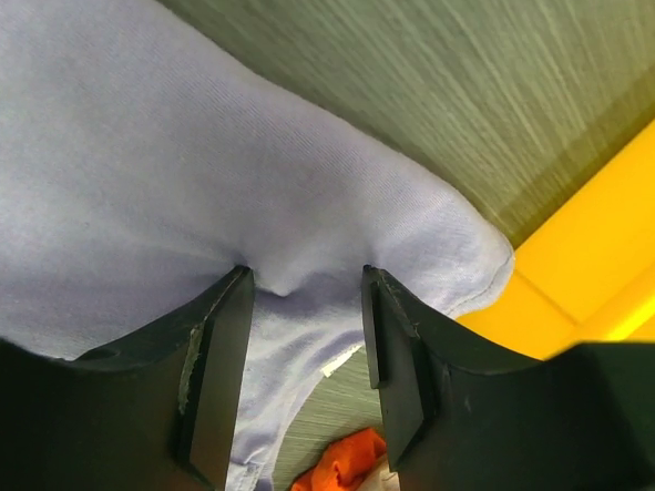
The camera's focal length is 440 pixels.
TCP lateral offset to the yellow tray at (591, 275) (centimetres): 11.8 to the right
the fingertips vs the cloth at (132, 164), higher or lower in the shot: lower
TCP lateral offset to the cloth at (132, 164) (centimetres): 4.5 to the left
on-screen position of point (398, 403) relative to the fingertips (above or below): below
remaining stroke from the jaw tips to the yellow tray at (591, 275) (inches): 0.7
